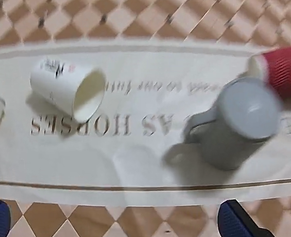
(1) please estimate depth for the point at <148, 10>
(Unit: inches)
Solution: About 17.7 in from the camera.
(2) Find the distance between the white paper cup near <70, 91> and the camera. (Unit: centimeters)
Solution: 29.0 cm.
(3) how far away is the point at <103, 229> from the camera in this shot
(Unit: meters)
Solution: Somewhere near 0.281 m.
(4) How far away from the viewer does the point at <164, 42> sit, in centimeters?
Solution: Around 41.5 cm.
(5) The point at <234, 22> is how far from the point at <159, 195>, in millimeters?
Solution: About 358 mm, straight-line.
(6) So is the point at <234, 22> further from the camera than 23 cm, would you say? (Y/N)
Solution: Y
